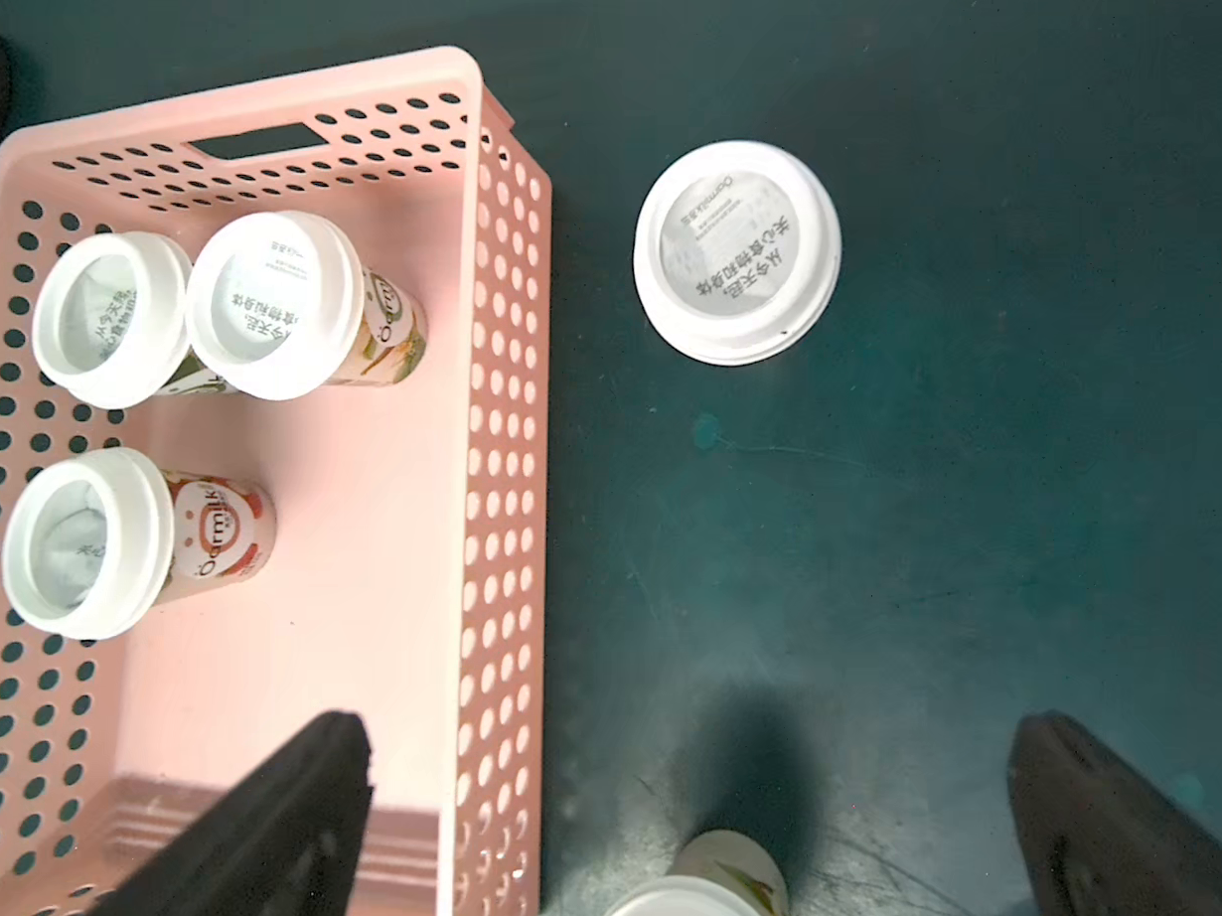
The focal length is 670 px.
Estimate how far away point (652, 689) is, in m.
0.286
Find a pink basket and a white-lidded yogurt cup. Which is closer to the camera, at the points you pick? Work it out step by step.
Pink basket: at (71, 747), depth ≈ 33.0 cm
White-lidded yogurt cup: at (739, 229), depth ≈ 23.2 cm
Compare the depths: 23.2 < 33.0
Answer: white-lidded yogurt cup
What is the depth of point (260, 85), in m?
0.275
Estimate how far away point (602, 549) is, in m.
0.301
